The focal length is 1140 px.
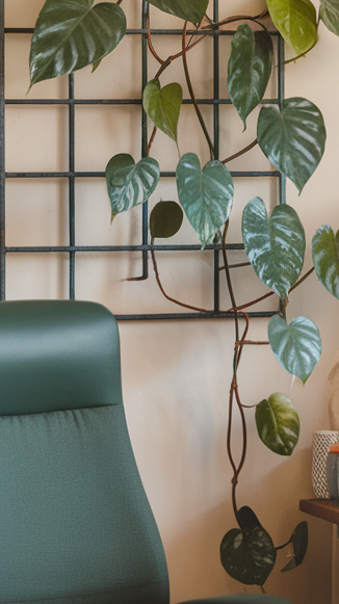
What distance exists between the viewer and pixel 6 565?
2103mm

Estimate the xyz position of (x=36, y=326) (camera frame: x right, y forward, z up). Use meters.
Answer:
(-0.26, 2.22, -0.05)

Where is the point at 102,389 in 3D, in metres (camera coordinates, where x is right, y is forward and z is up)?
(-0.13, 2.27, -0.17)

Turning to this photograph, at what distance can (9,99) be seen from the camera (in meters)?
2.74

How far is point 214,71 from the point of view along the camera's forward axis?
2.88 metres

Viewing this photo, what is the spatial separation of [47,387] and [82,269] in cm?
66

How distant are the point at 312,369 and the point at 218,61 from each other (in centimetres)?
83

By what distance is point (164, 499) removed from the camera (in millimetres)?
2892

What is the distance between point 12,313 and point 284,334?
745 millimetres

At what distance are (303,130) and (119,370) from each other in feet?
2.57

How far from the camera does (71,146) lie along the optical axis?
9.17 ft

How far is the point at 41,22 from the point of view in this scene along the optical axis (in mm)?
2417

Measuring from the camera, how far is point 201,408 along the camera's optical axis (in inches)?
115

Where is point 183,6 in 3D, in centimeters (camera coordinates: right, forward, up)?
(3, 252, 66)

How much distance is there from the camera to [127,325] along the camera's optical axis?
9.39 ft

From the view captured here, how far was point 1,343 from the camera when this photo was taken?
2.17 meters

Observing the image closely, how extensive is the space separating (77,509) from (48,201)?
898mm

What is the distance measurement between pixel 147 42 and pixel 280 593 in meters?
1.44
